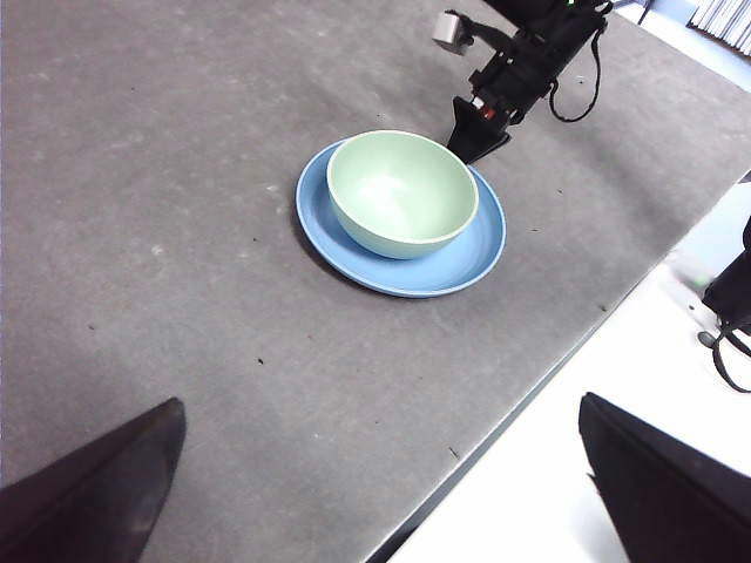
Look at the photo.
Which way to the green bowl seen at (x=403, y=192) from the tool tip, left or right? Tell me briefly. Should be right.
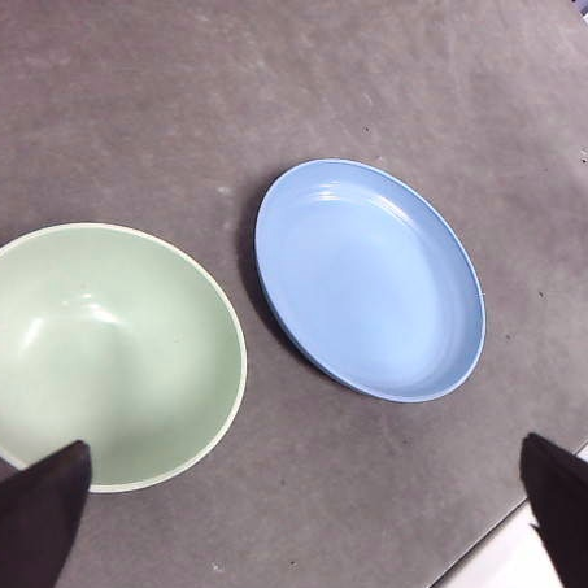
Which way to the blue plate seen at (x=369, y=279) from the tool tip, left or right? Tell me briefly. Should be right.
